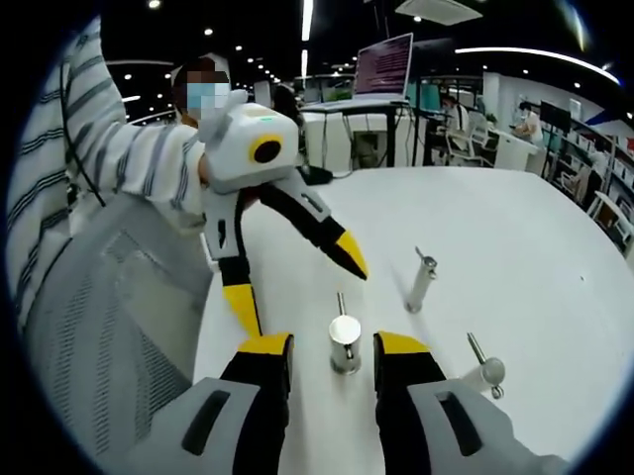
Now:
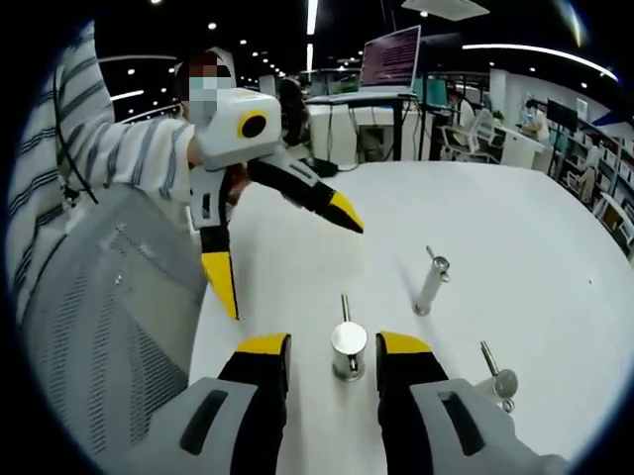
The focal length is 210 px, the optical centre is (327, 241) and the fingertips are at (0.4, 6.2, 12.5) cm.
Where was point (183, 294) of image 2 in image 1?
[184, 296]
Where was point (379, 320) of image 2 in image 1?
[374, 317]
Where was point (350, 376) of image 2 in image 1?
[347, 369]
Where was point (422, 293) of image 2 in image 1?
[413, 291]
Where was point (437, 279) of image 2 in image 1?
[426, 277]
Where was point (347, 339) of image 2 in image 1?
[343, 331]
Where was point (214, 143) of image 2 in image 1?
[225, 167]
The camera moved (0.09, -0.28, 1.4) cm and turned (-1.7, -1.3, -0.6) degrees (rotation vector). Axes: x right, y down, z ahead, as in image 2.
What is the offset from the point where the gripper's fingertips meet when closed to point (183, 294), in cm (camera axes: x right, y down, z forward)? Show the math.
Match in image 1: (184, 296)
Lens distortion: too large to triangulate
Estimated depth ≈ 19.4 cm
Right of the camera ≈ -16.5 cm
Down from the camera ≈ 6.0 cm
Offset = (right, down, depth) - fingertips = (-16.5, 6.0, 19.4) - (0.4, 6.2, 12.5) = (-16.9, -0.2, 6.9) cm
Is that point where the fingertips would close? no
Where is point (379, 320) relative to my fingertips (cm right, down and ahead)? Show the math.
Match in image 1: (374, 317)
Lens distortion: small
Without the rotation = (374, 317) rotated by (1.7, 1.3, 0.6) degrees = (378, 311)
Shift in y = 311 - 320 = -9 px, too small to triangulate
Estimated depth ≈ 17.6 cm
Right of the camera ≈ 4.7 cm
Down from the camera ≈ 7.1 cm
Offset = (right, down, depth) - fingertips = (4.7, 7.1, 17.6) - (0.4, 6.2, 12.5) = (4.3, 0.9, 5.1) cm
Is that point where the fingertips would close? no
